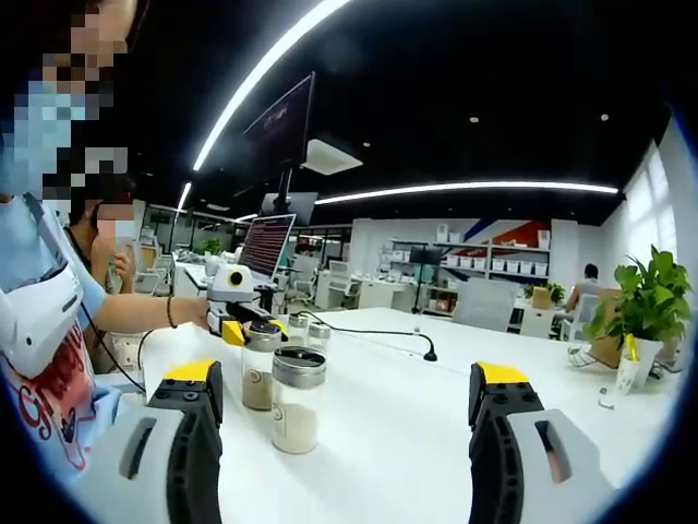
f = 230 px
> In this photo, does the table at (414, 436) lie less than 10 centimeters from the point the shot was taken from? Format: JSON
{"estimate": false}
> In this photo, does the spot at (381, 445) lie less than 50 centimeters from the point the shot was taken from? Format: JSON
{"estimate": true}
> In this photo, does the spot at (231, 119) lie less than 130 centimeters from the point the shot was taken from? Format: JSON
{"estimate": false}
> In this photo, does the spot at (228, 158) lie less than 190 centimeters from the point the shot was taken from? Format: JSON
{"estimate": false}
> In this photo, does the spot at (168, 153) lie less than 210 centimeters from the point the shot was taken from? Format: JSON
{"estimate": false}
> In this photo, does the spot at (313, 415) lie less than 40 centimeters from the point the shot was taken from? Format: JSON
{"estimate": true}
